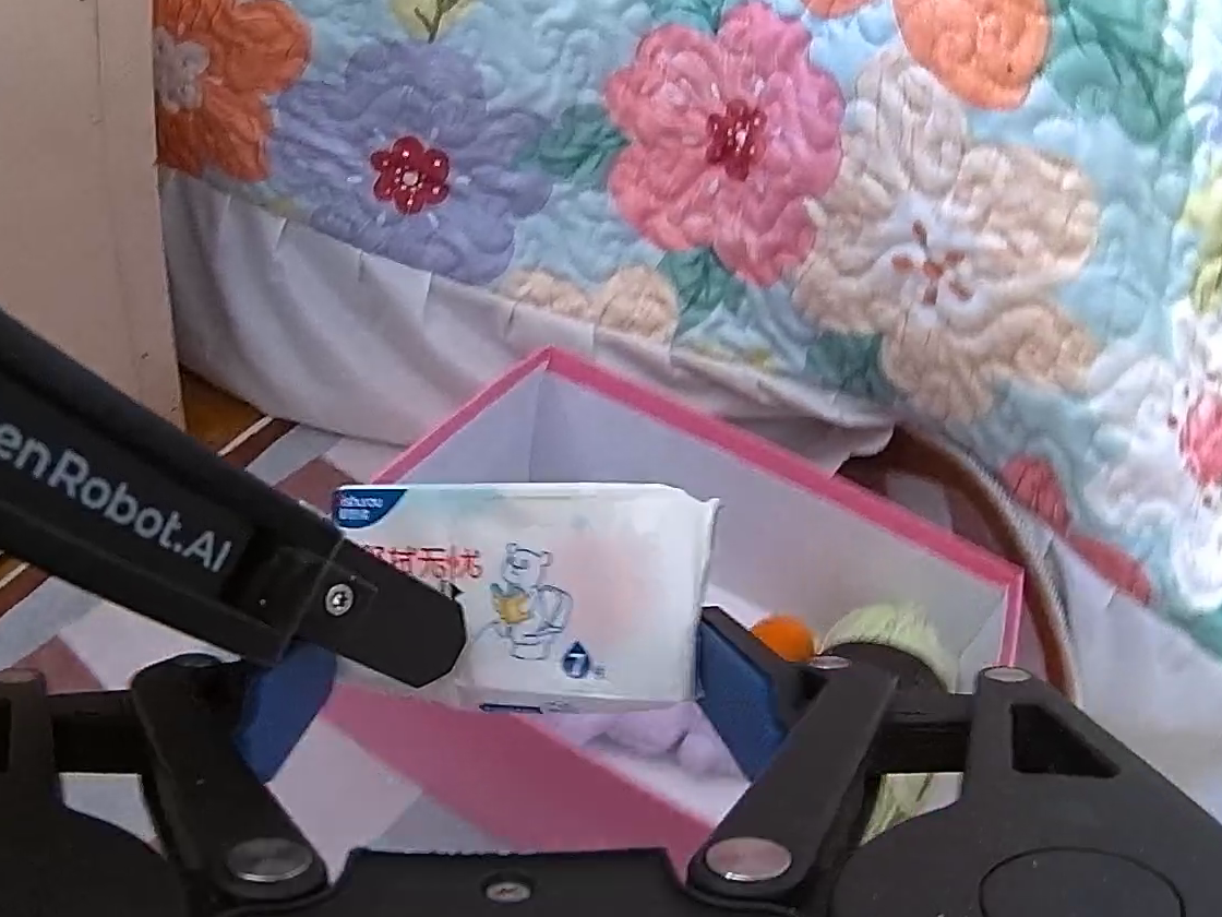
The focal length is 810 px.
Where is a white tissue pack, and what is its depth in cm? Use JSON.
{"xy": [578, 582], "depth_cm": 13.9}
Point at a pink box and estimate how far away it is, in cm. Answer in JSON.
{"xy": [815, 548], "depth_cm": 40.1}
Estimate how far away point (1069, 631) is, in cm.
32.5
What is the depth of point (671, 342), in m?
0.461
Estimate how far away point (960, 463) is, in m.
0.376
